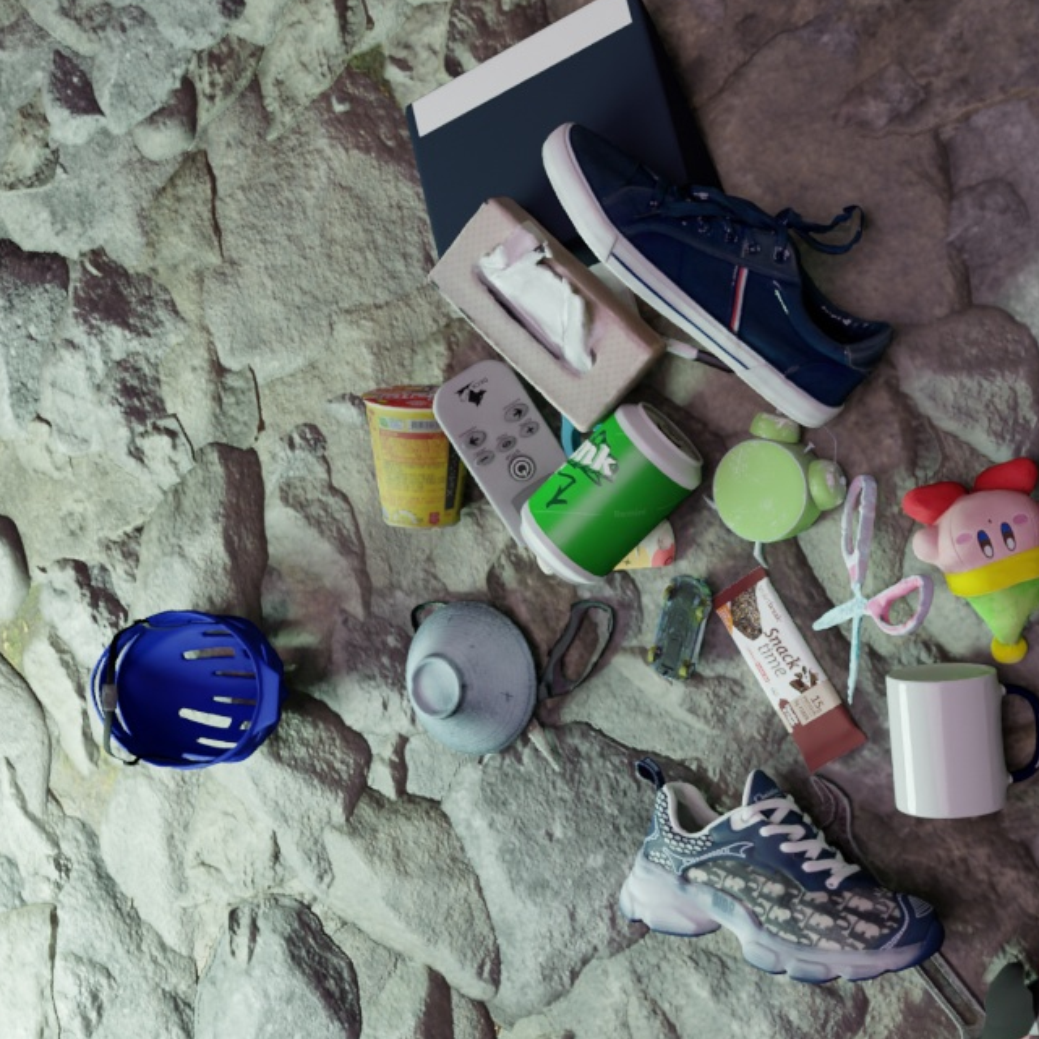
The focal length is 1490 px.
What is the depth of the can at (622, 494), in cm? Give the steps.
Edge pixels: (678, 429), (540, 567)
Real size across the line of sight ≈ 15.5 cm
Size in the image = √((678 − 540)² + (567 − 429)²) = 195 px
Depth = focal length × real size / size in the image = 1490 × 15.5 / 195 = 118.4 cm
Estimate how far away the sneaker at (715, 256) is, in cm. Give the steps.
Edge pixels: (558, 125), (866, 377)
Real size across the line of sight ≈ 28.7 cm
Size in the image = √((866 − 558)² + (377 − 125)²) = 398 px
Depth = focal length × real size / size in the image = 1490 × 28.7 / 398 = 107.4 cm
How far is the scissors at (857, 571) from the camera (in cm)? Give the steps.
Edge pixels: (867, 475), (849, 703)
Real size across the line of sight ≈ 16.8 cm
Size in the image = √((867 − 849)² + (703 − 475)²) = 229 px
Depth = focal length × real size / size in the image = 1490 × 16.8 / 229 = 109.3 cm
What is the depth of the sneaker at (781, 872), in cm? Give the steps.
Edge pixels: (649, 829), (944, 938)
Real size across the line of sight ≈ 23.9 cm
Size in the image = √((944 − 649)² + (938 − 829)²) = 314 px
Depth = focal length × real size / size in the image = 1490 × 23.9 / 314 = 113.4 cm
